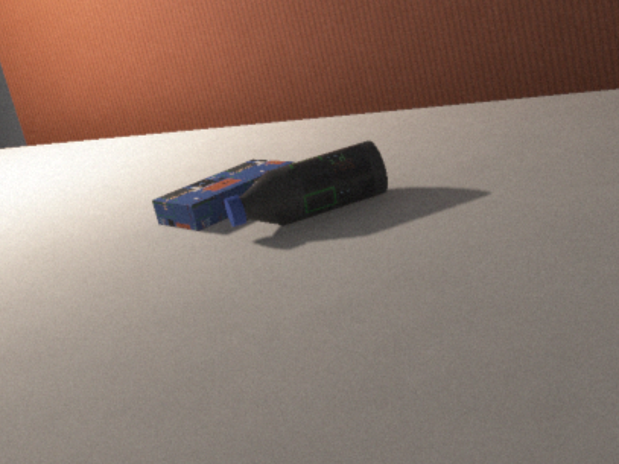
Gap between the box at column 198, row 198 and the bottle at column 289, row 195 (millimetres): 64
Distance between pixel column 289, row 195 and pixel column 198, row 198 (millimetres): 142
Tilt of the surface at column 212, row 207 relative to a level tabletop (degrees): 89
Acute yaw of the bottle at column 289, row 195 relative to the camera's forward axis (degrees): 76
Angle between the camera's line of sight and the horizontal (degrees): 17
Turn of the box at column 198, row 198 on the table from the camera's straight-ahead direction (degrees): 54
